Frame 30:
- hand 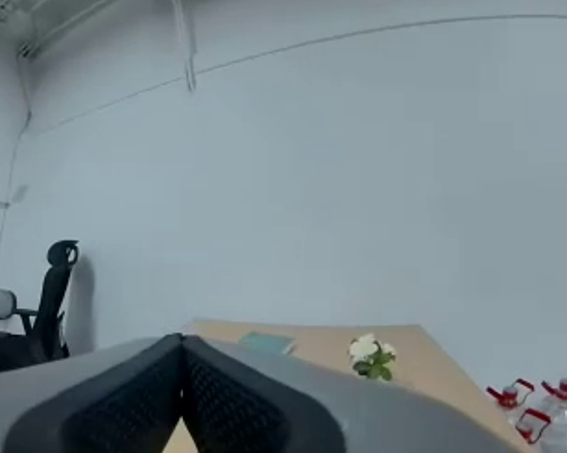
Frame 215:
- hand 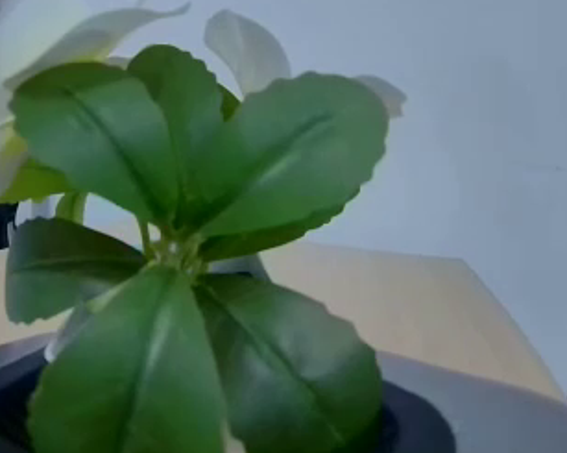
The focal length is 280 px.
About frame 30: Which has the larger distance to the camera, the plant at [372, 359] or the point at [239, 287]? the point at [239, 287]
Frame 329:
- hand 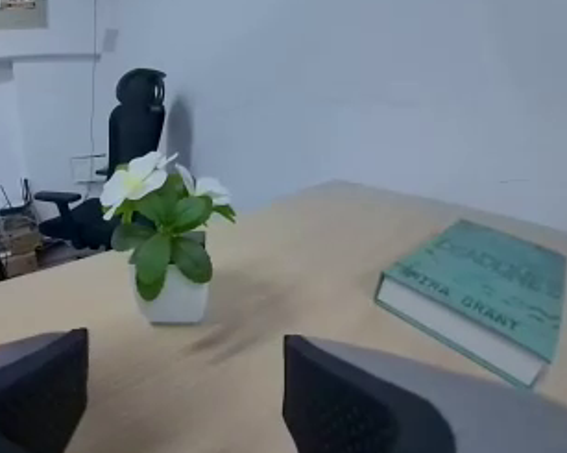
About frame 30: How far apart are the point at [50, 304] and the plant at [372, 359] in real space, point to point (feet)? 4.6 feet
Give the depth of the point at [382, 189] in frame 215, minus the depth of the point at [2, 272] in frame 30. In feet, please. -2.4 feet
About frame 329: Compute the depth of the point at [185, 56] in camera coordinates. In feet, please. 3.5 feet
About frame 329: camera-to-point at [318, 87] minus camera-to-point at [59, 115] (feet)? -2.0 feet
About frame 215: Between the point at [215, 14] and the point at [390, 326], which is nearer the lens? the point at [390, 326]
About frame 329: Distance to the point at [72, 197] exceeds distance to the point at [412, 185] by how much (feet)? 0.6 feet
